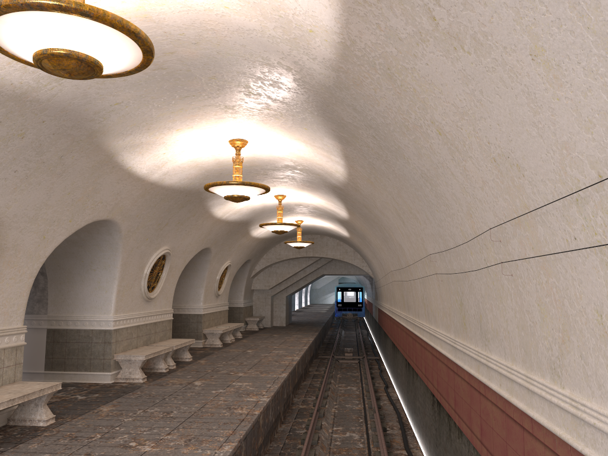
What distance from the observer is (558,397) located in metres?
2.86

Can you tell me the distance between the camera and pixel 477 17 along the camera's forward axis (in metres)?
2.27

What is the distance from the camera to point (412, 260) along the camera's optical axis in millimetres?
8241

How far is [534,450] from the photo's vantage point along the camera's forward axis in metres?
3.32

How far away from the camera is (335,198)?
36.7 feet

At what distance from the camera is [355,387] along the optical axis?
51.0 ft

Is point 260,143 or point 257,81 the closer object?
point 257,81

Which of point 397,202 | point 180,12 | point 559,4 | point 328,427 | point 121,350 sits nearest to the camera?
point 559,4

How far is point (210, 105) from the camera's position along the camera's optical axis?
6.54 metres

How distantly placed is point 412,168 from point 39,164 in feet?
14.1

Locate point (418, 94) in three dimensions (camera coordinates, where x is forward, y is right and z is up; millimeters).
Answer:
(3492, 758, 888)

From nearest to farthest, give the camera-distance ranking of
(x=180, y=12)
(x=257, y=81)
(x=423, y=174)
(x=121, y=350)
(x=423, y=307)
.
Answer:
(x=180, y=12) < (x=423, y=174) < (x=257, y=81) < (x=423, y=307) < (x=121, y=350)

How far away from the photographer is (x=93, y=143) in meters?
6.57

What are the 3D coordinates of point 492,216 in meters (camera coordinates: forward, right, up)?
(3.49, 1.25, 0.08)

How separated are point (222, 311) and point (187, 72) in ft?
44.4

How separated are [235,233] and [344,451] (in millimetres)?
7848

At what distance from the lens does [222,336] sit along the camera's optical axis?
668 inches

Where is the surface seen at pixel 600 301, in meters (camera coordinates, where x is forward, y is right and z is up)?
(2.29, 1.29, -0.32)

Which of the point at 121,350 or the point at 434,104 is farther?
the point at 121,350

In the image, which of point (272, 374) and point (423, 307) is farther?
point (272, 374)

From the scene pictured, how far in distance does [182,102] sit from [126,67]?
116 inches

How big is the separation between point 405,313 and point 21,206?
7598 mm

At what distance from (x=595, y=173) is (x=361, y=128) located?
3451mm
